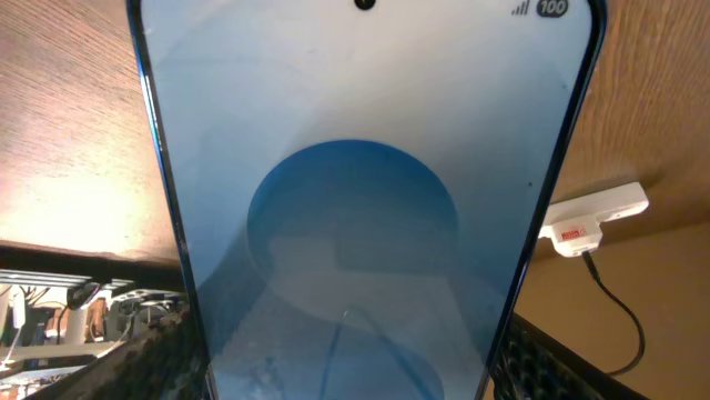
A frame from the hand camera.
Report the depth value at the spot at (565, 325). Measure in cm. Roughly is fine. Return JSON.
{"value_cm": 73}
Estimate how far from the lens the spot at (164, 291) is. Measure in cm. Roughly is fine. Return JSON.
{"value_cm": 45}
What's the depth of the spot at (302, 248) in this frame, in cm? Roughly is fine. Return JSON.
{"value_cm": 8}
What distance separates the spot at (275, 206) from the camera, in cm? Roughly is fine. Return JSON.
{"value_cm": 7}
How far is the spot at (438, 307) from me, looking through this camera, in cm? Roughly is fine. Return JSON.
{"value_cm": 8}
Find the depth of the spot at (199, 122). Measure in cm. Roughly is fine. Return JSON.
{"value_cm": 7}
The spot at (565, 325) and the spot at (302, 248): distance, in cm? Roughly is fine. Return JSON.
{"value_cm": 82}
